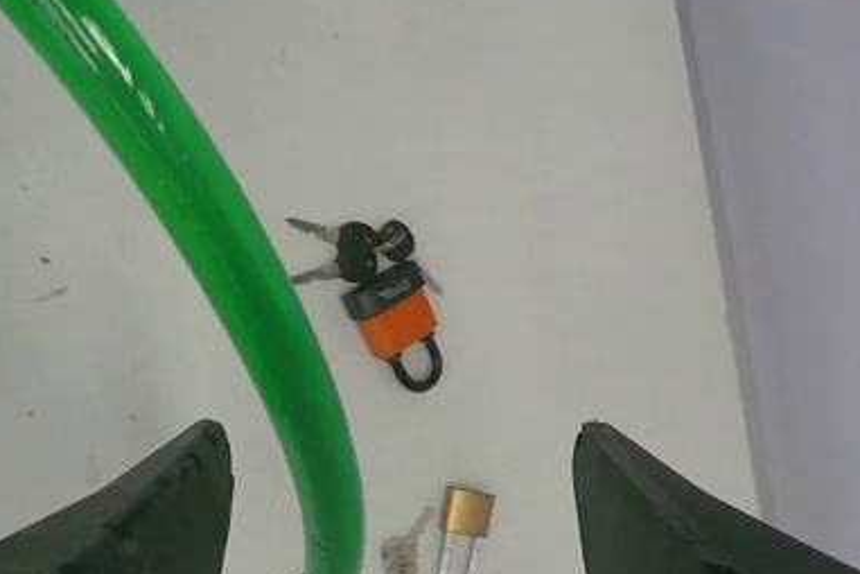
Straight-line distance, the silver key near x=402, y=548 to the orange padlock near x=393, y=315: 13.3cm.
